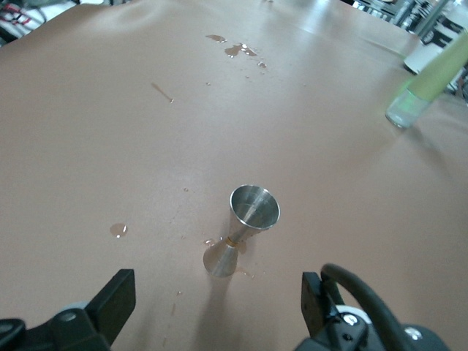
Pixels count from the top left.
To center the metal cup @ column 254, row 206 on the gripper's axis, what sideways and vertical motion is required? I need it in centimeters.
2.8 to the right, 2.4 up
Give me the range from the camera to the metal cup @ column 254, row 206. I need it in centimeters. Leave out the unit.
28.2
